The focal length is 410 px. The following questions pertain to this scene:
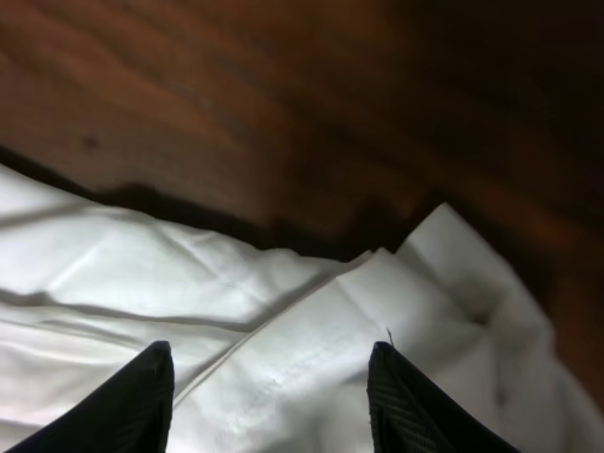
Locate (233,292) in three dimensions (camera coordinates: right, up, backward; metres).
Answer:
(-0.025, -0.024, -0.149)

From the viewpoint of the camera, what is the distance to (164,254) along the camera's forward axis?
144 millimetres

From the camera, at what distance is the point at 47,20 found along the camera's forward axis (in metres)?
0.141

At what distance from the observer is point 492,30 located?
162 millimetres

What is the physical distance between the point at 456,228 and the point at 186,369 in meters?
0.113

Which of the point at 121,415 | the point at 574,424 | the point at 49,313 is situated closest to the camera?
the point at 121,415

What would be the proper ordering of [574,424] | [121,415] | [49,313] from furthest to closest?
[574,424] → [49,313] → [121,415]

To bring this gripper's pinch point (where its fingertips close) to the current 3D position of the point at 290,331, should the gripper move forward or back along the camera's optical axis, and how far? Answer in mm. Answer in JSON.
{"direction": "forward", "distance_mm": 50}

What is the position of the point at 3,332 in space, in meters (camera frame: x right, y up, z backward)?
(-0.104, -0.037, -0.133)

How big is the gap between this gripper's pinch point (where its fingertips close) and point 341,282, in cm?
5.7

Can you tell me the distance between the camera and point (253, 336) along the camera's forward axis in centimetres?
14.5

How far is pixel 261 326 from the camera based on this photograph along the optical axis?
0.147m

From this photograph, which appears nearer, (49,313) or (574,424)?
(49,313)

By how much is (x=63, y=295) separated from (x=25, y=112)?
69 mm

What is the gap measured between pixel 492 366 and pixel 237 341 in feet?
0.296

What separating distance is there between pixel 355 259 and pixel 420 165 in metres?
0.047

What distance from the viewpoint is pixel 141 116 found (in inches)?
5.86

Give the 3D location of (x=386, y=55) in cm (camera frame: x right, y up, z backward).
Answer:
(3.2, 6.5, -15.8)

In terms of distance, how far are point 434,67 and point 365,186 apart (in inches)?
2.08

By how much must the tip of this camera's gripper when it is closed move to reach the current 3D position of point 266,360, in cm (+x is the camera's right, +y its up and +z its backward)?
(-0.6, -1.3, -5.0)

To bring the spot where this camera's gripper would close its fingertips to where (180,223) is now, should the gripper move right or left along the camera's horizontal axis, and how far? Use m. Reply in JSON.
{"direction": "left", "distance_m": 0.040}

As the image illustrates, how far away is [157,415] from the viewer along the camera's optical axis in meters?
0.081

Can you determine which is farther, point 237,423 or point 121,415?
point 237,423

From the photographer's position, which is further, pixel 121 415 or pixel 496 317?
pixel 496 317

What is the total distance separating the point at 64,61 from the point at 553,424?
22.7cm

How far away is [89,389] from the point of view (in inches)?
5.48

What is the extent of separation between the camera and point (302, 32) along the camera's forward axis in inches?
6.01
